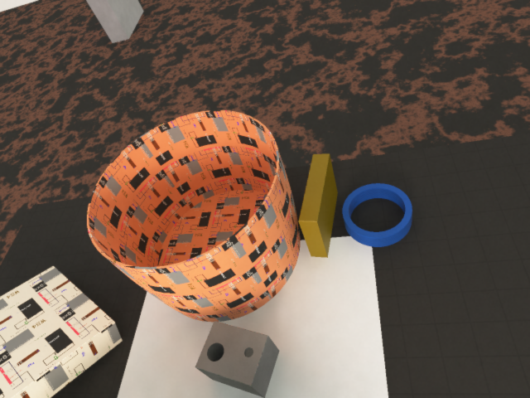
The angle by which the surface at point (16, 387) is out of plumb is 69 deg.
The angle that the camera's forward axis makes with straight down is 42 deg.
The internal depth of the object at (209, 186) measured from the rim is 162 mm.
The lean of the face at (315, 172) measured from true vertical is 90 deg.
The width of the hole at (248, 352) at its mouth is 11 mm.
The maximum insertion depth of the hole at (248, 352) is 5 mm.
